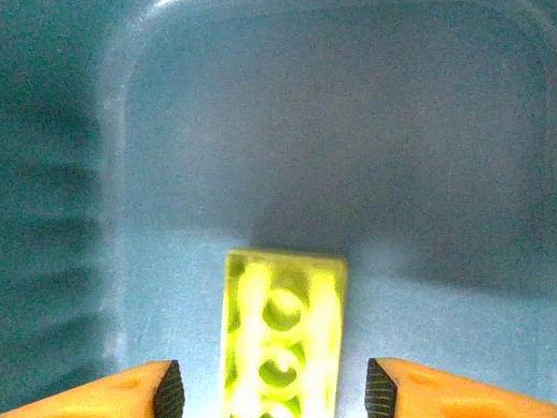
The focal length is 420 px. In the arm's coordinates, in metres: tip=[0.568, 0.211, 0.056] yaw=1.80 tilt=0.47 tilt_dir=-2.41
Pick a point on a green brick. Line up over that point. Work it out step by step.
Green brick: at (283, 375)
Where the gripper would land: (289, 352)
Offset right in the picture ~ -0.003 m
Offset up in the picture ~ -0.008 m
Picture right, in the arm's axes = (cos(yaw), sin(yaw)) = (cos(1.80), sin(1.80)) = (-0.227, 0.974)
Picture up, in the arm's axes = (-sin(yaw), cos(yaw)) = (-0.974, -0.227)
Move = offset right * picture right + offset up * picture up = -0.003 * (-0.227, 0.974) + (-0.008) * (-0.974, -0.227) = (0.008, -0.001) m
Target = tip + move = (0.568, 0.211) + (0.008, -0.001) = (0.576, 0.210) m
Length of the move = sqrt(0.008**2 + (-0.001)**2) = 0.008 m
Lined up before moving (within 0.02 m)? 0.008 < 0.02, so yes
